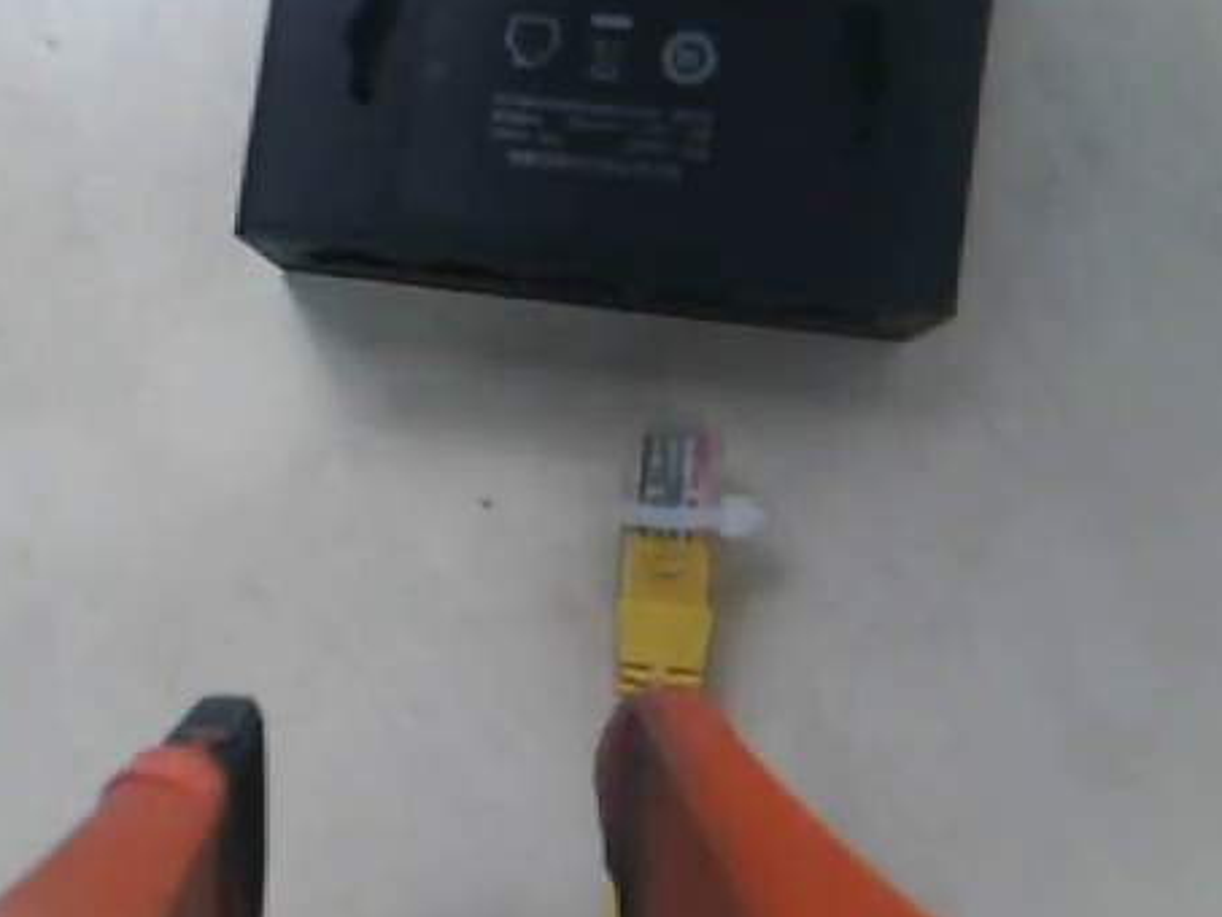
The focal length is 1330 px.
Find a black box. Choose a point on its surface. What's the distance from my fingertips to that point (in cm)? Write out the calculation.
Where the fingertips would meet: pixel (451, 794), depth ≈ 12.0 cm
Black box: pixel (643, 76), depth ≈ 15.1 cm
Forward = object depth - fingertip depth = 15.1 - 12.0 = 3.1 cm
Right of the fingertips ≈ 2.2 cm
Down from the fingertips ≈ -7.3 cm
Total distance = √(forward² + right² + down²) = √(3.1² + 2.2² + (-7.3)²) = 8.2 cm
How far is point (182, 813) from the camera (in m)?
0.092
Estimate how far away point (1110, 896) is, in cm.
16.2
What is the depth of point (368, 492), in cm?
17.6
